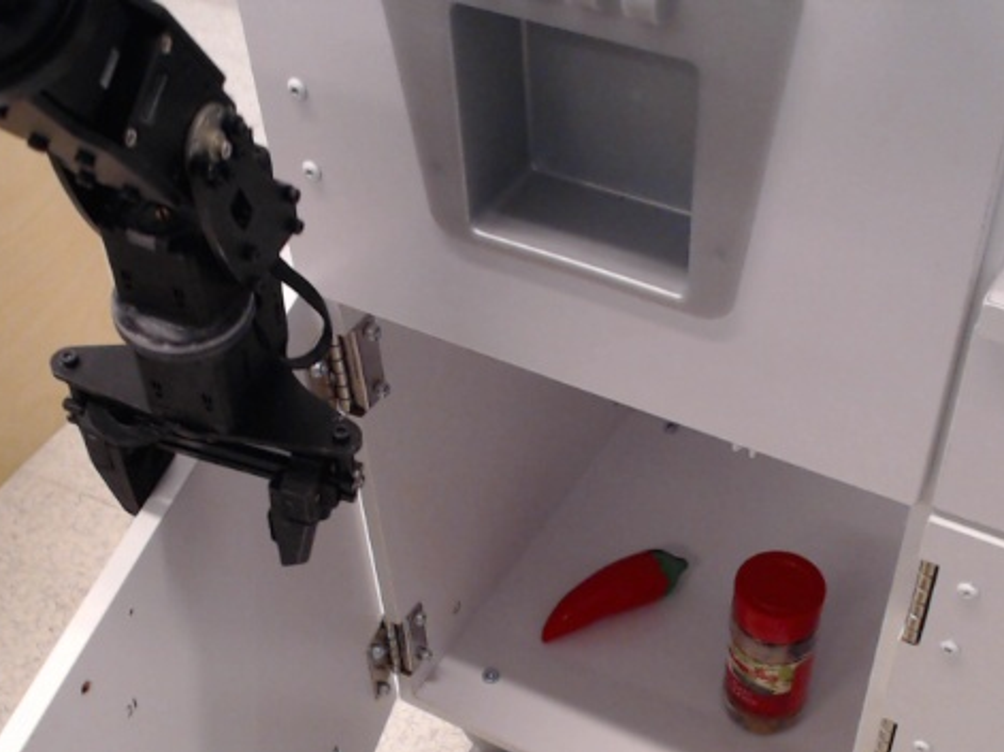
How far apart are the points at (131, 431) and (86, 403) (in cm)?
1.6
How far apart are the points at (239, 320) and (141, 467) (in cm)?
10.0
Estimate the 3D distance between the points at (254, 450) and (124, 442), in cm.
4.3
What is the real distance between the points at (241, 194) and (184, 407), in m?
0.082
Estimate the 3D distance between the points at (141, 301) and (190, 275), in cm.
2.5
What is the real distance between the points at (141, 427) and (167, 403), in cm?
3.2
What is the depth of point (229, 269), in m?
0.344
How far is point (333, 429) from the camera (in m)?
0.405
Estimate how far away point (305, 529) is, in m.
0.425
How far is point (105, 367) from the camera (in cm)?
41.1
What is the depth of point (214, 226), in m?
0.325
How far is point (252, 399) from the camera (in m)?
0.409
